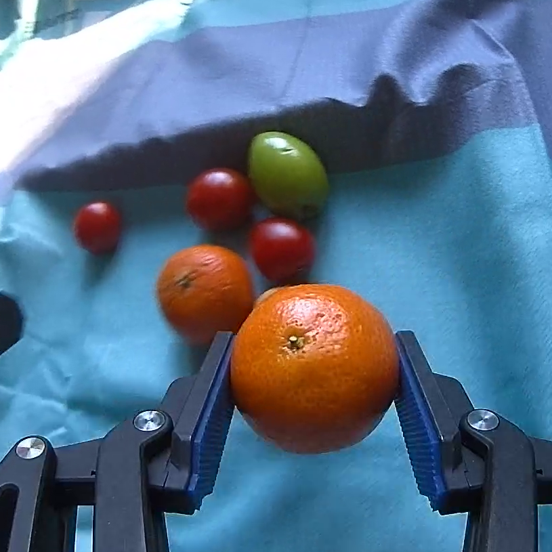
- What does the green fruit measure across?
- Maybe 3.8 centimetres.
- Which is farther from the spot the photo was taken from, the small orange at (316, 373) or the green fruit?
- I think the green fruit.
